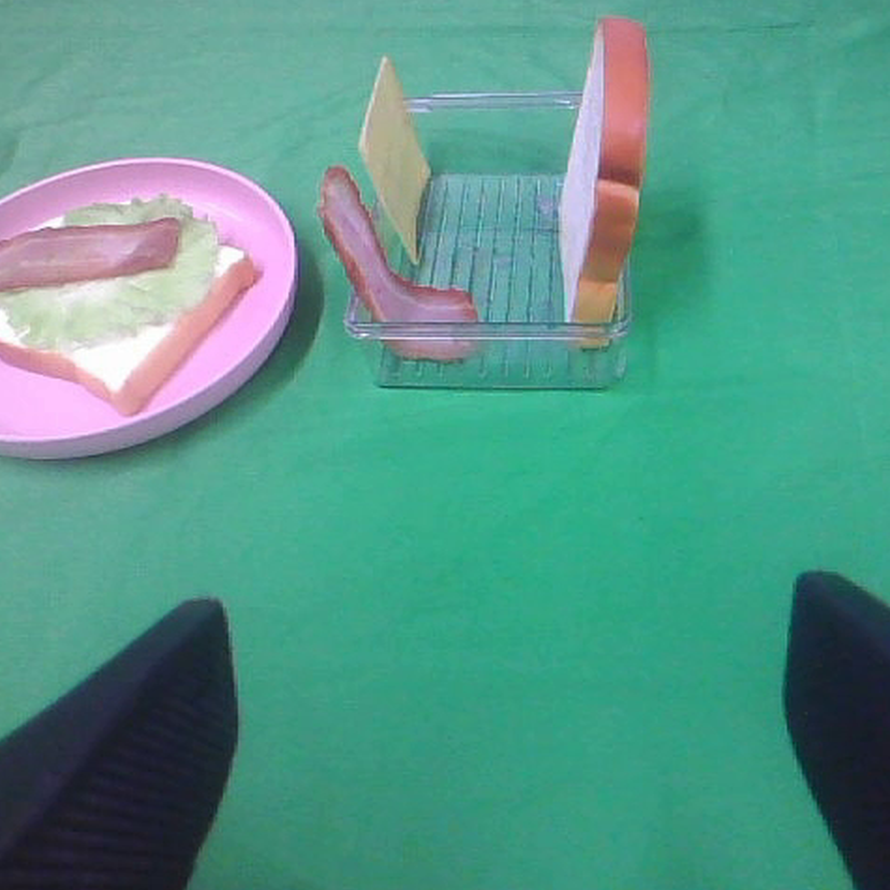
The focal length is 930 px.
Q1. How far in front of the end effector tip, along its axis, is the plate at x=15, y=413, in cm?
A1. 34.1cm

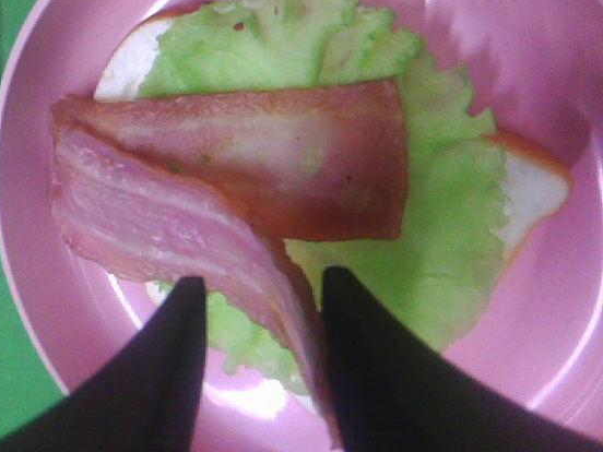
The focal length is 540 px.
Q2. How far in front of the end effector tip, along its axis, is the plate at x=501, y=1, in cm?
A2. 4.3cm

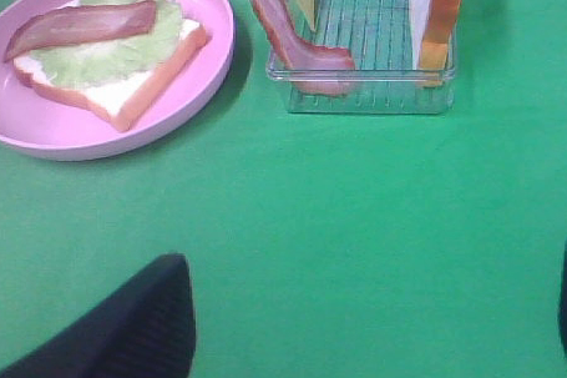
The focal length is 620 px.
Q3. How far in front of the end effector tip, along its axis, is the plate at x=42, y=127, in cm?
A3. 34.4cm

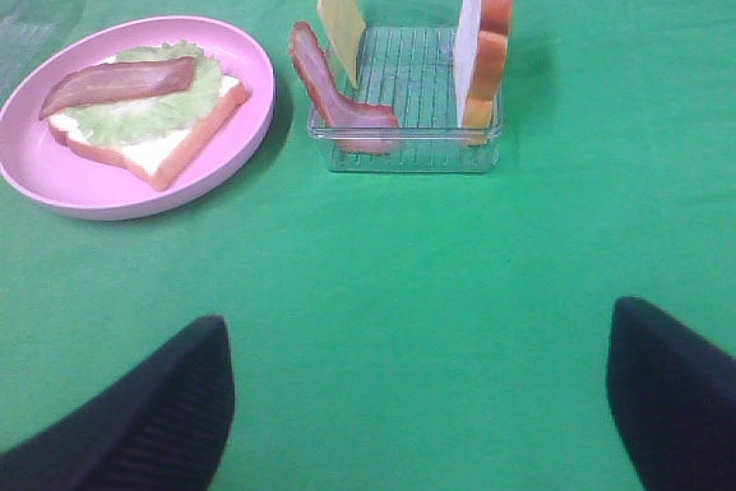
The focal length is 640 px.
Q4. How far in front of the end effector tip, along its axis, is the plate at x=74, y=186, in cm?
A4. 34.4cm

